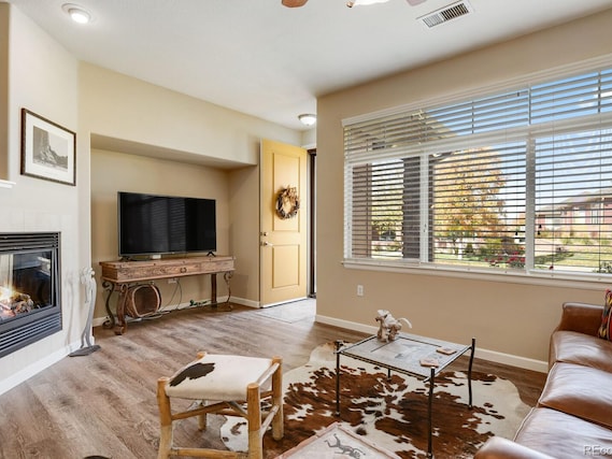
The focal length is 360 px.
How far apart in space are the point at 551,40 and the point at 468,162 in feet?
3.49

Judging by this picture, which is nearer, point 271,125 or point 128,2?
point 128,2

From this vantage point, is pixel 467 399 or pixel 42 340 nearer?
pixel 467 399

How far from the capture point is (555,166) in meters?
2.72

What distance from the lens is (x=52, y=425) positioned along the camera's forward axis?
2039mm

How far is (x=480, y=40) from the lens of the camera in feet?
9.59

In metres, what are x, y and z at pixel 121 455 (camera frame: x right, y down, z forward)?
(-0.91, 1.11, 1.75)

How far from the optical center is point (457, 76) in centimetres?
320

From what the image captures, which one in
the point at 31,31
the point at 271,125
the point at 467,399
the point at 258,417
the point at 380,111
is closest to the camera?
the point at 258,417

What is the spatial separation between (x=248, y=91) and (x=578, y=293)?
3.69 m

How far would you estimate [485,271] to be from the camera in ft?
9.94

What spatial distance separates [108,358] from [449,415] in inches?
107

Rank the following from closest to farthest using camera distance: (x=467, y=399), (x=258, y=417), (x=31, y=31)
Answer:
(x=258, y=417) → (x=467, y=399) → (x=31, y=31)

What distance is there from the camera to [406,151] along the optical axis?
11.6 ft

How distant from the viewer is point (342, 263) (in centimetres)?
404

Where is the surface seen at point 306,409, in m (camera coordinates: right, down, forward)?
(0.00, 1.10, 2.17)

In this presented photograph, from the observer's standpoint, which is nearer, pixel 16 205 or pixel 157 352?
pixel 16 205

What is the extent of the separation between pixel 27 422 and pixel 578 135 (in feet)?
13.5

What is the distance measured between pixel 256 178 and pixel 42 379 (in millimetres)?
3246

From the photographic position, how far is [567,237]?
2.69 m

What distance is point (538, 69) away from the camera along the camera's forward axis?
278cm

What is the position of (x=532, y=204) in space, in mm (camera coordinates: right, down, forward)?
(1814, -197, 2824)

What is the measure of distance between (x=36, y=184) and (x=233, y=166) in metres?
2.57
